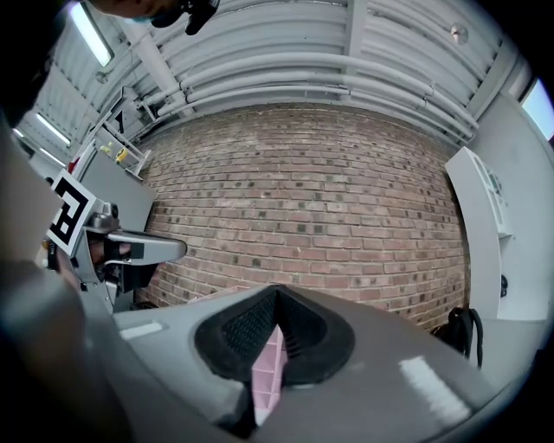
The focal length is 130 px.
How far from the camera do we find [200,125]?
3.439 ft

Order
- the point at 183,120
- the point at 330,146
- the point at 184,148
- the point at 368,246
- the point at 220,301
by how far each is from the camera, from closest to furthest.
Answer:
1. the point at 220,301
2. the point at 368,246
3. the point at 330,146
4. the point at 184,148
5. the point at 183,120

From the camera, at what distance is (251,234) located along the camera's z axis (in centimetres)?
63.0

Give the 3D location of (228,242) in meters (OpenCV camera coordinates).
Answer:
(-0.243, 0.110, 0.627)

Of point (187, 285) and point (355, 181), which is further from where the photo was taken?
point (355, 181)

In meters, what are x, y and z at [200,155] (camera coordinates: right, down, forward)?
(-0.599, -0.509, 0.869)

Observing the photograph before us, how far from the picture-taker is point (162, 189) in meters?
0.81

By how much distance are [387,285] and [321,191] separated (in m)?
0.58

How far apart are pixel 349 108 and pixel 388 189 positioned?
94.0cm

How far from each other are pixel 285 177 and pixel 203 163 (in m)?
0.62

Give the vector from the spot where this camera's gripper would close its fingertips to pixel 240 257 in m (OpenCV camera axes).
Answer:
(-0.172, 0.122, 0.493)

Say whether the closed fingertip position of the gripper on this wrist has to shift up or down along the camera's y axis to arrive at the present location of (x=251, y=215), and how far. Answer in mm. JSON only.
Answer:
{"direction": "up", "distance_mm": 78}

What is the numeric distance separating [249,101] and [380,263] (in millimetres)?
1718

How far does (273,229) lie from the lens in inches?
24.66

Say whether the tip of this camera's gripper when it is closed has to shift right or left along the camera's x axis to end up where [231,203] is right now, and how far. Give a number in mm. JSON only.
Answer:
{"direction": "left", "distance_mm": 247}

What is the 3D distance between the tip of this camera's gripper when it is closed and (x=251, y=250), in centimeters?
51.9

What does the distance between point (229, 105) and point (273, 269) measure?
1634 mm

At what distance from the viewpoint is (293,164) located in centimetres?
74.0

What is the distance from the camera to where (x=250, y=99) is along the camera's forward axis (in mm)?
1045

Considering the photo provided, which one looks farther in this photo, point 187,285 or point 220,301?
point 187,285

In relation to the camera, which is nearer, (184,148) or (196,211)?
(196,211)

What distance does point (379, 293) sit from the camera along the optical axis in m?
0.48

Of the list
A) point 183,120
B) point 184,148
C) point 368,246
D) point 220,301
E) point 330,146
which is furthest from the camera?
point 183,120

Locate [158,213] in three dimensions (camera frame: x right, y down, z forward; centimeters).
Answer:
(-84.7, -5.3, 74.5)

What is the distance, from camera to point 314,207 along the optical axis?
0.64m

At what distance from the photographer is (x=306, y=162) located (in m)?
0.74

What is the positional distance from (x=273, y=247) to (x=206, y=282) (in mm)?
384
